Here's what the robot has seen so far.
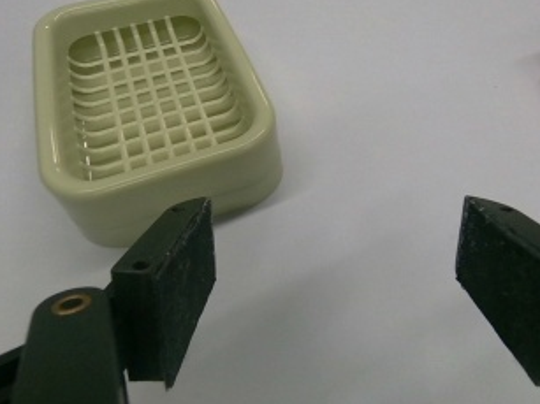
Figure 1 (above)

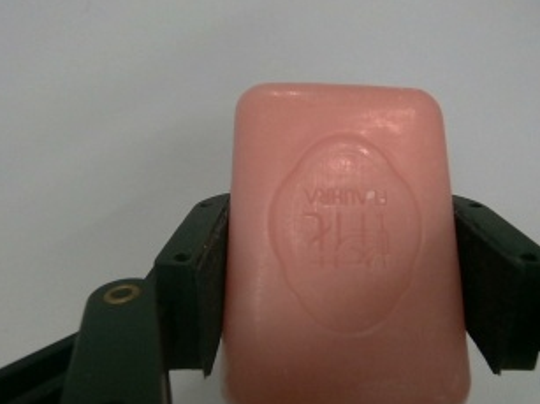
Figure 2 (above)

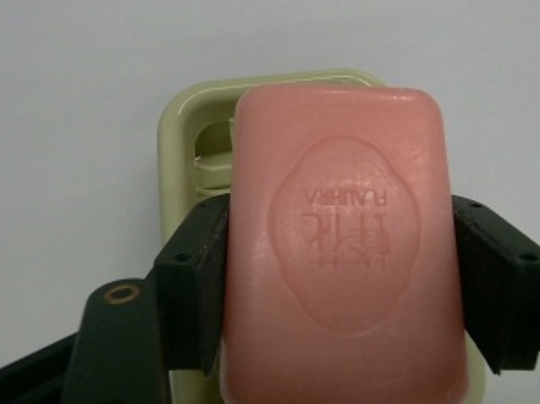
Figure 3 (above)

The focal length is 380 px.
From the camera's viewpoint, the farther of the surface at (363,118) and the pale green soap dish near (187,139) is the pale green soap dish near (187,139).
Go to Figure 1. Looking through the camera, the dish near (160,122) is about 0.16 metres away.
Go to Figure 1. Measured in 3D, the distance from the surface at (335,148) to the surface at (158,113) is 0.08 metres.
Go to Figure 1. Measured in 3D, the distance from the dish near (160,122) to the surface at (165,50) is 0.05 metres.
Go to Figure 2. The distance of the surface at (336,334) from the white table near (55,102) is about 0.15 metres.
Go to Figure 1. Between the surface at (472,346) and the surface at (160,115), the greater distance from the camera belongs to the surface at (160,115).
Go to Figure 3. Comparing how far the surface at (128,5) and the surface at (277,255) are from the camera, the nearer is the surface at (277,255).
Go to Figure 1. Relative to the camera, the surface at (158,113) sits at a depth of 0.17 metres.
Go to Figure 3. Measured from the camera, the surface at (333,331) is 0.07 metres away.
